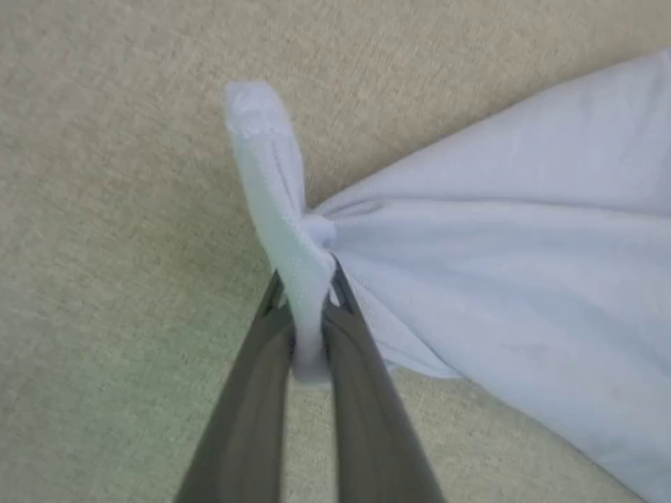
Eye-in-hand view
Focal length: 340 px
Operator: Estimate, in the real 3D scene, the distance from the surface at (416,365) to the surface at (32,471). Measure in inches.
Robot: 5.3
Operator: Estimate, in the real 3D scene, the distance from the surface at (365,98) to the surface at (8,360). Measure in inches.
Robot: 6.0
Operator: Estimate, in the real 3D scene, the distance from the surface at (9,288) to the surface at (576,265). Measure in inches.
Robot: 8.7
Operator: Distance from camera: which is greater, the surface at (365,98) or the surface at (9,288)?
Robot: surface at (365,98)
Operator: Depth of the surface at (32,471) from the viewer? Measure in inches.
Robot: 3.7
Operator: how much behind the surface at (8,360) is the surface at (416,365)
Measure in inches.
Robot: 1.9
